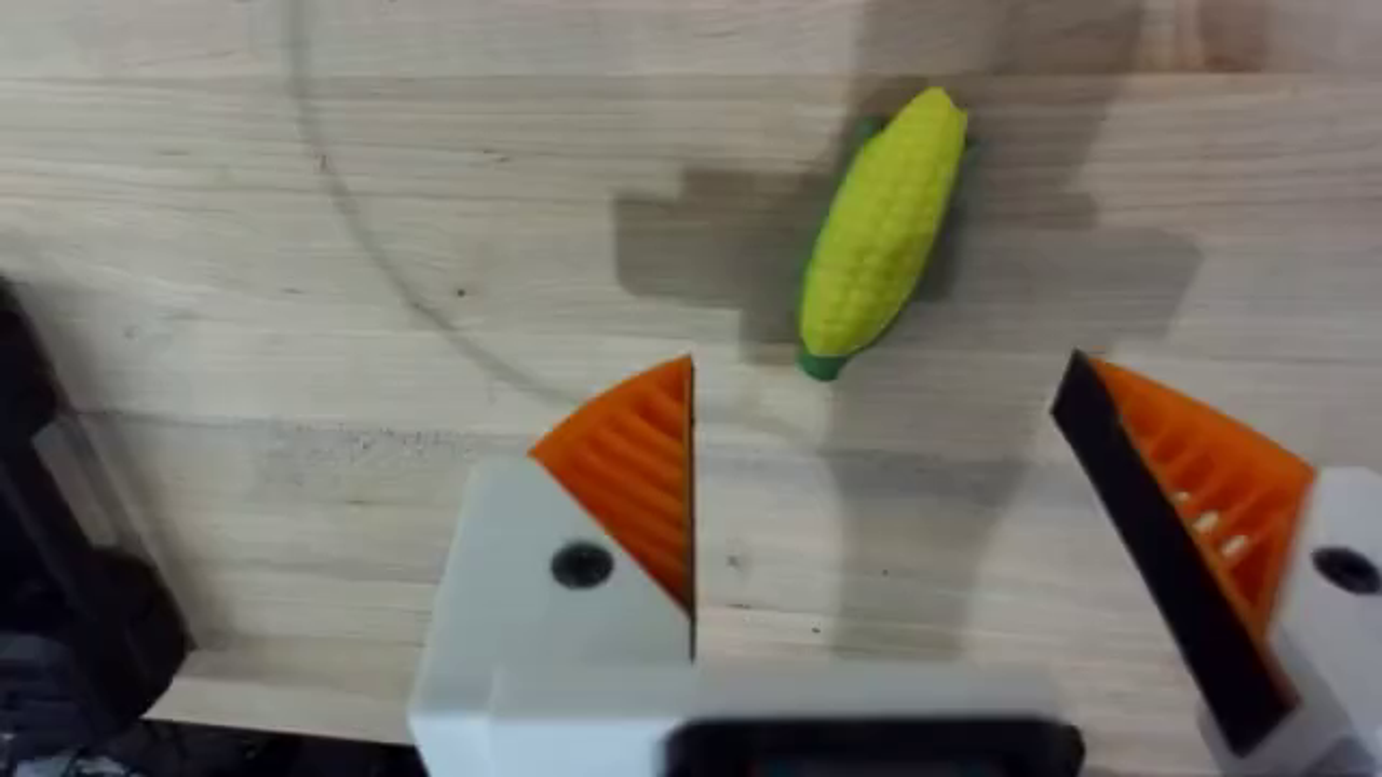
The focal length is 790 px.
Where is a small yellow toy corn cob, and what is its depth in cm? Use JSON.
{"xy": [879, 223], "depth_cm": 20.9}
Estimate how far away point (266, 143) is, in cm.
28.4
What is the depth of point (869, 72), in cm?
24.7
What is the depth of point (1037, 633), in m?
0.325
